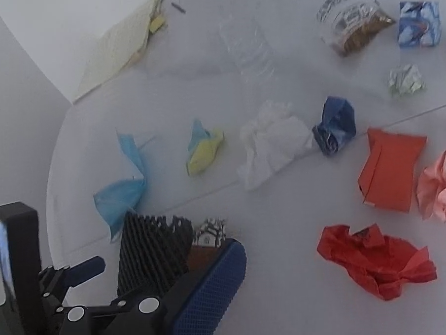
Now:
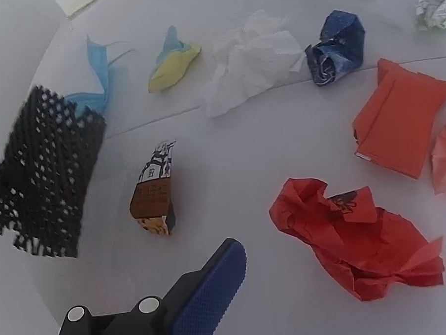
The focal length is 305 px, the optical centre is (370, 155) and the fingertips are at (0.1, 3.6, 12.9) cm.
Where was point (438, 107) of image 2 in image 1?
[416, 158]
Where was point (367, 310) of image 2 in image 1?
[388, 306]
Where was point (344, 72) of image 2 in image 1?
[344, 142]
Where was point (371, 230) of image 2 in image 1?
[382, 250]
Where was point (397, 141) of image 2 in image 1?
[390, 189]
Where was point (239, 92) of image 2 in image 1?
[267, 168]
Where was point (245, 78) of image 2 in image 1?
[270, 157]
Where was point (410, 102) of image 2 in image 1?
[396, 159]
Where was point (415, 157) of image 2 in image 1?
[404, 197]
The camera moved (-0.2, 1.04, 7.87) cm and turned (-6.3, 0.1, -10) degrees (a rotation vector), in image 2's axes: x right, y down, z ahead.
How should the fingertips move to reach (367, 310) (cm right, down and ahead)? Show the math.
Same point in image 1: (388, 306)
Lens distortion: too large to triangulate
Depth by eye ~ 15.1 cm
Right of the camera ~ -0.2 cm
Down from the camera ~ 8.4 cm
From the fingertips = (right, down, depth) - fingertips = (-0.2, 8.4, 15.1) - (0.1, 3.6, 12.9) = (-0.3, 4.8, 2.2) cm
Between the fingers? no
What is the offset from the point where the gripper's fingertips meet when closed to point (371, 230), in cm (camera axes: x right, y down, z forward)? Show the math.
Same point in image 1: (382, 250)
Lens distortion: too large to triangulate
Depth by eye ~ 12.6 cm
Right of the camera = (x - centre x) * depth / focal length = (371 - 370) * 12.6 / 305 = 0.0 cm
Down from the camera = (y - centre y) * depth / focal length = (230 - 155) * 12.6 / 305 = 3.1 cm
From the fingertips = (right, down, depth) - fingertips = (0.0, 3.1, 12.6) - (0.1, 3.6, 12.9) = (-0.1, -0.5, -0.3) cm
Between the fingers? yes
